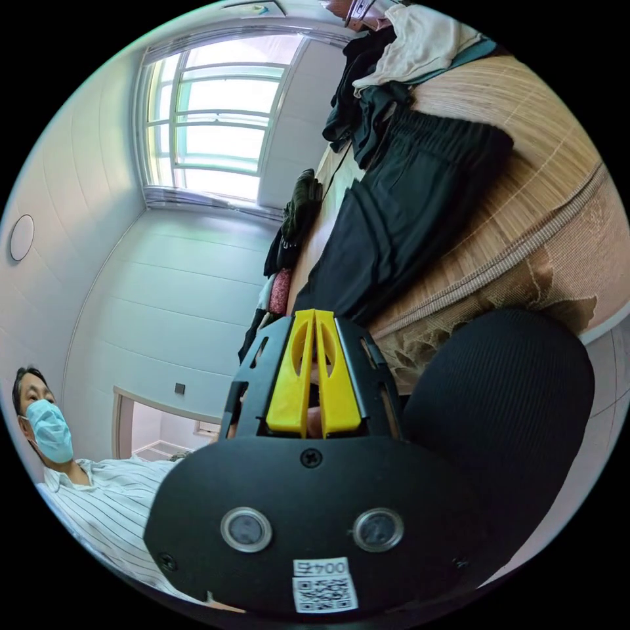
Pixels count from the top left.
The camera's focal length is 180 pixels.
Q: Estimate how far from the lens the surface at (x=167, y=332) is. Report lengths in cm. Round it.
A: Its depth is about 143 cm.
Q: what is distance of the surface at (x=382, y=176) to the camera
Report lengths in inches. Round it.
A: Close to 8 in.
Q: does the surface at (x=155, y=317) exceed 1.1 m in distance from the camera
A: Yes.
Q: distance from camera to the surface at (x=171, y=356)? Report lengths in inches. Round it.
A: Depth: 54 in.
